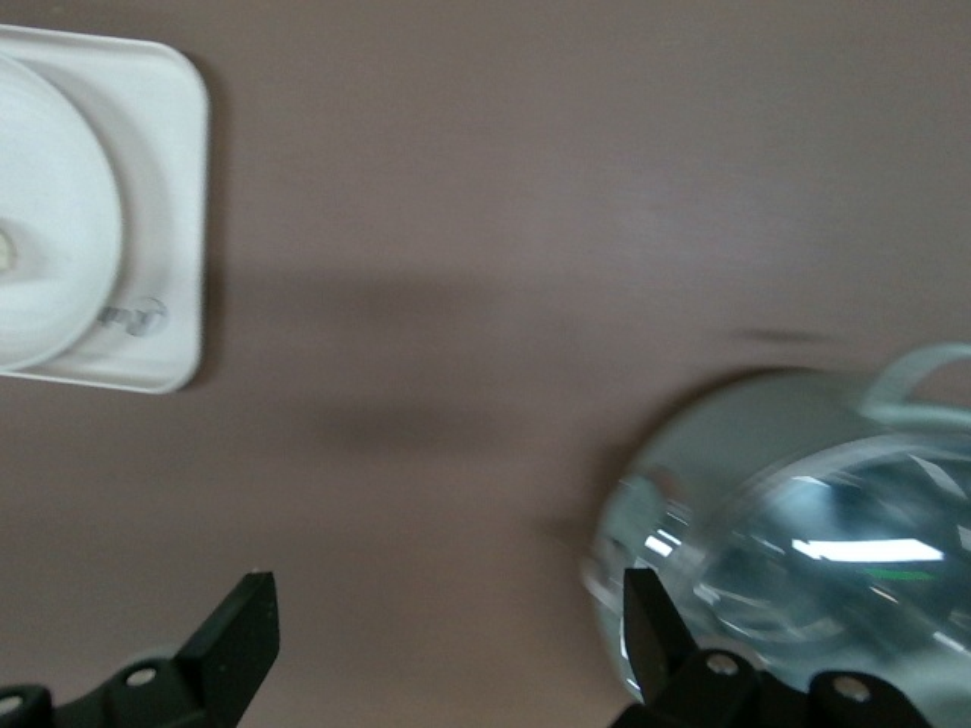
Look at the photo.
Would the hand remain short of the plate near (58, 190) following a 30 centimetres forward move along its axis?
no

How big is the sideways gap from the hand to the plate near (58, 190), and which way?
left: 26.8 centimetres

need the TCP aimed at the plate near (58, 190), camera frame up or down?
up

